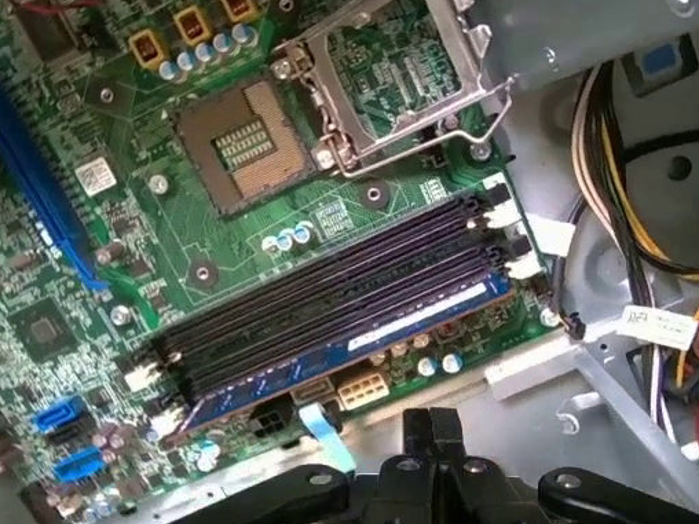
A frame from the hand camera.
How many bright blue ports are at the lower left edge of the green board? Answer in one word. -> Two
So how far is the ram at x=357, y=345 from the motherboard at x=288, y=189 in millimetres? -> 66 mm
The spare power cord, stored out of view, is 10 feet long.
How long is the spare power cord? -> 10 feet
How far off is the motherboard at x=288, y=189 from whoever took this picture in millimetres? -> 211 mm
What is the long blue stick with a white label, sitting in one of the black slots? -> It is a RAM module.
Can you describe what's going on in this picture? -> A black gripper is reaching in over the open inside of a desktop computer. A green circuit board fills much of the view, with an open processor socket, a row of memory slots and many small components. Bundled cables and bare grey metal casing are on the right.
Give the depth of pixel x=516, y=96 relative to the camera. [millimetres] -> 206 mm
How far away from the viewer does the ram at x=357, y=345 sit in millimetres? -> 196 mm
